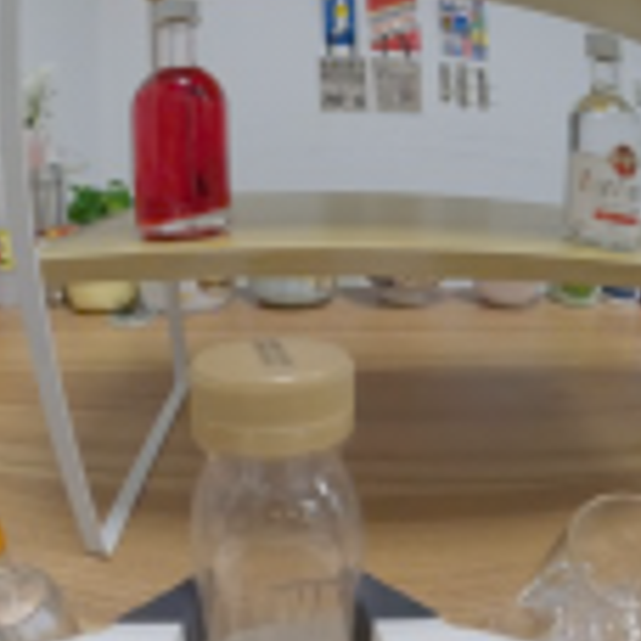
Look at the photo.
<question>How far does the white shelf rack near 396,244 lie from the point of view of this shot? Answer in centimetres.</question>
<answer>The camera is 16.8 cm from the white shelf rack near 396,244.</answer>
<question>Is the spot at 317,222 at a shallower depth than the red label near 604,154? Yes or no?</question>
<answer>no</answer>
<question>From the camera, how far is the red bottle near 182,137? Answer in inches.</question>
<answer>Somewhere near 6.5 in.</answer>
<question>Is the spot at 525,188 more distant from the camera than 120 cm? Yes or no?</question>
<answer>yes</answer>
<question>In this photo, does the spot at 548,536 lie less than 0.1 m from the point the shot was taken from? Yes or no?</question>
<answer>no</answer>
